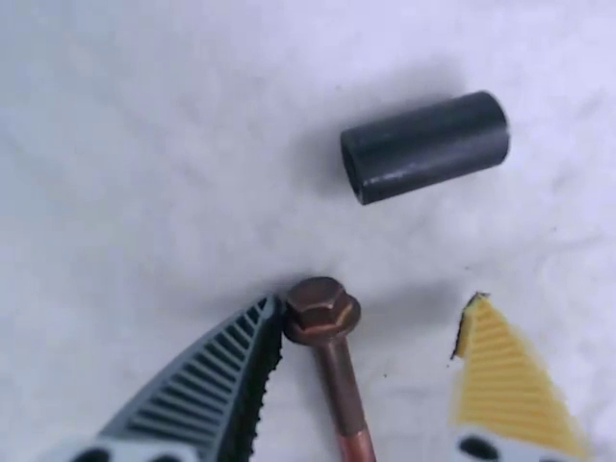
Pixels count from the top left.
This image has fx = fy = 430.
the short black cylindrical sleeve measured width: 1.9 centimeters.
approx. length of the short black cylindrical sleeve: 4.1 centimeters.
camera range to the short black cylindrical sleeve: 10.7 centimeters.
measured depth of the copper-coloured hex-head bolt: 11.9 centimeters.
